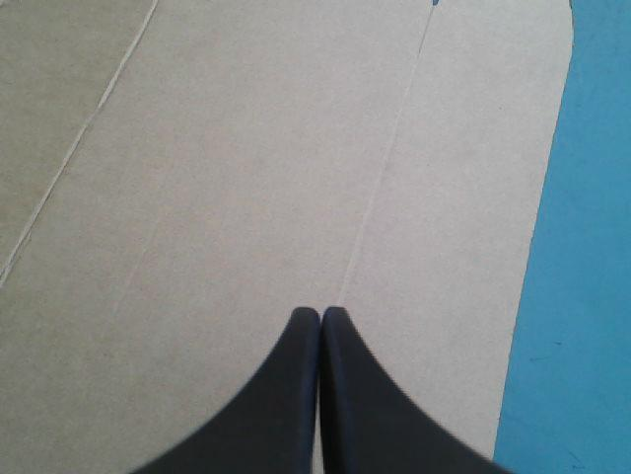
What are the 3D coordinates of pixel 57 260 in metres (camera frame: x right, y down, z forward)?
(-0.147, 0.026, 0.282)

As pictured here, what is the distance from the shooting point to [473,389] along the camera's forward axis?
0.273 metres

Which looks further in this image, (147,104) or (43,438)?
(147,104)

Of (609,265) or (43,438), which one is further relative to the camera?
(609,265)

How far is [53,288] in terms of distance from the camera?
277 millimetres

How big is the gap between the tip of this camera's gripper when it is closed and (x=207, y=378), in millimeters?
167

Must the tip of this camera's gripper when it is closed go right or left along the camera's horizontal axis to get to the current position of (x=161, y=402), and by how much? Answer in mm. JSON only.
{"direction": "left", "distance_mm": 83}

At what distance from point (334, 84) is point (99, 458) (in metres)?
0.257

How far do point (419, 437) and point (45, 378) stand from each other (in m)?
0.258

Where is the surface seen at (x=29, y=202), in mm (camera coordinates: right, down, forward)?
(-169, -7, 291)

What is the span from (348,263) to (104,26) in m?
0.229

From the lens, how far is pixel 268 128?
314 millimetres

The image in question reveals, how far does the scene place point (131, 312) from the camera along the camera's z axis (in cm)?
27.6

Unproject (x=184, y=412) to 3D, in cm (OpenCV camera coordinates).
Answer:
(-6.9, 10.6, 26.2)

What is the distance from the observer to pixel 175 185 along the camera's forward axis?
0.299 metres

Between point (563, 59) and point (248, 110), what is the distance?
0.717 ft

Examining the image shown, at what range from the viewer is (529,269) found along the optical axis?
0.295 m

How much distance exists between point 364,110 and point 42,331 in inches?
9.10

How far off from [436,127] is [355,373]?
25.8 cm

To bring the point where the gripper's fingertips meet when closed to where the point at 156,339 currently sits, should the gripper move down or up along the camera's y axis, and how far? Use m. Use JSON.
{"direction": "down", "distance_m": 0.037}

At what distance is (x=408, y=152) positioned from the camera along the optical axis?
0.314 meters

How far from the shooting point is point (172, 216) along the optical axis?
0.961ft

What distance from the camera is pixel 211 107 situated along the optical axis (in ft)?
1.039

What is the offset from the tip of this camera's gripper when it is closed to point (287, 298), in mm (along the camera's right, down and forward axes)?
(-17, 17, 160)
